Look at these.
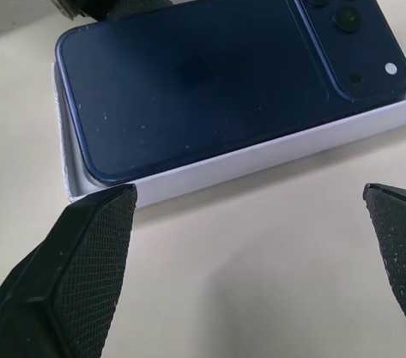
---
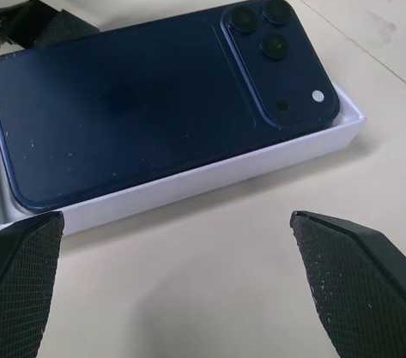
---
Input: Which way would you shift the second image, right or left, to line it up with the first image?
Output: right
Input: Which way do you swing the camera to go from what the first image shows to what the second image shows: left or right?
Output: right
